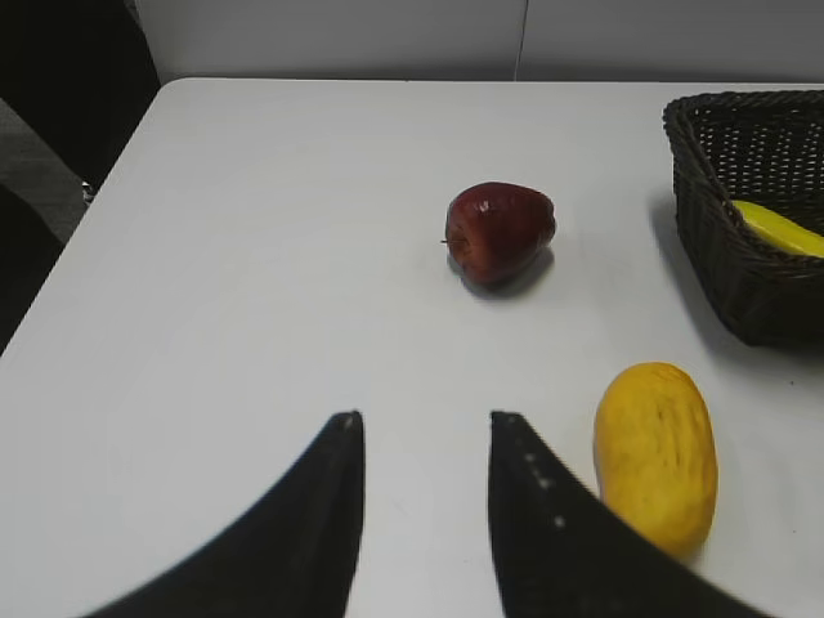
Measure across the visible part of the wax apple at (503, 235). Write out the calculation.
Physical span ≈ 6.7 cm
Endpoints: (461, 193), (531, 263)
Apparent span = √((531 - 461)² + (263 - 193)²) = 99 px
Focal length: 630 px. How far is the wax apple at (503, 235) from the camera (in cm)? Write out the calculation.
Depth = focal length × physical span / apparent span = 630 × 6.7 / 99 = 42.6 cm
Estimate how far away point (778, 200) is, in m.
0.484
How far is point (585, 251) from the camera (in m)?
0.468
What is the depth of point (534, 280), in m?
0.451
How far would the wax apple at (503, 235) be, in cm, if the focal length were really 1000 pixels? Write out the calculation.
Depth = focal length × physical span / apparent span = 1000 × 6.7 / 99 = 67.7 cm
